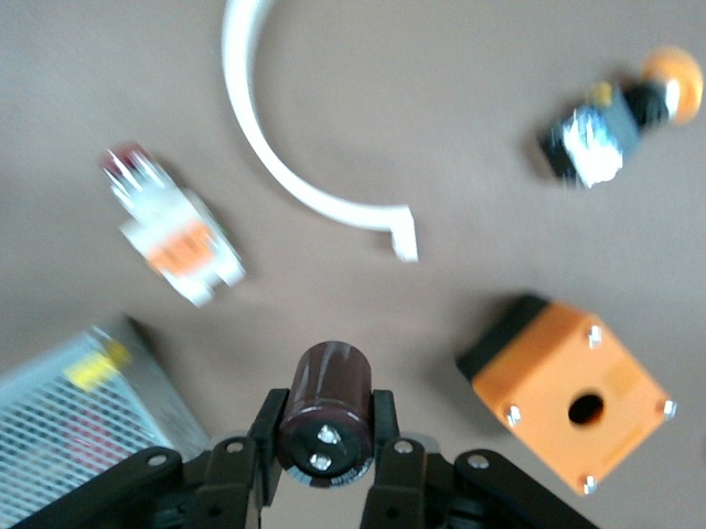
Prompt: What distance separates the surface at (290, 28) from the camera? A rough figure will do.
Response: About 9 inches.

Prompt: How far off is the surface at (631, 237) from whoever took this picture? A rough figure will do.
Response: Maybe 11 inches.

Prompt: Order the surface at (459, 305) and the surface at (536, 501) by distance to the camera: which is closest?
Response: The surface at (536, 501) is in front.

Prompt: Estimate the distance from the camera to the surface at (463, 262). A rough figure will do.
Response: I'd say 10 inches.

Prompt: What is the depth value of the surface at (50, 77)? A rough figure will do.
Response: Close to 9 inches.

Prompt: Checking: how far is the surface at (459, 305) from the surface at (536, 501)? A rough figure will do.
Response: Estimated: 7 inches.

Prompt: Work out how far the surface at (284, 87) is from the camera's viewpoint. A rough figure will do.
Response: Its depth is about 9 inches.

